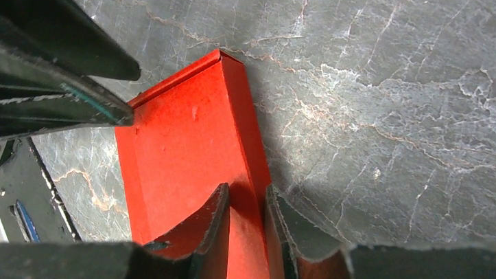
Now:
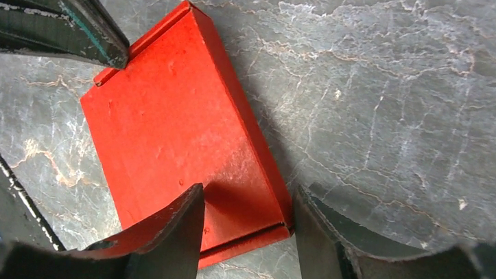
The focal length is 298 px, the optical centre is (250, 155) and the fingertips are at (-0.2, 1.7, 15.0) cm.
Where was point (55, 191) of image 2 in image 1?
[90, 212]
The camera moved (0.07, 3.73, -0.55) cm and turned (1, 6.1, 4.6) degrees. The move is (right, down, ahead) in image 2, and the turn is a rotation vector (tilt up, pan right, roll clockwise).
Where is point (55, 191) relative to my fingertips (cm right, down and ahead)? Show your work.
In image 1: (90, 212)
Lens distortion: small
With the camera's turn undone = (90, 212) rotated by (-1, -6.1, -4.6) degrees = (52, 236)
Disparity in y = 236 − 191 = 45 px
Pixels from centre = 236 − 155 = 81 px
Depth = (focal length × move down − pixels from centre × move ahead) ÷ disparity = (298 × 3.73 − 81 × (-0.55)) ÷ 45 = (1111.54 − (-44.55)) ÷ 45 = 1156.09 ÷ 45 = 25.7 cm
Right of the camera ≈ -17.1 cm
Down from the camera ≈ 3.1 cm
Offset = (right, down, depth) − fingertips = (-17.1, 3.1, 25.7) − (-0.2, 1.7, 15.0) = (-16.9, 1.4, 10.7) cm
Is that point where the fingertips would close? no
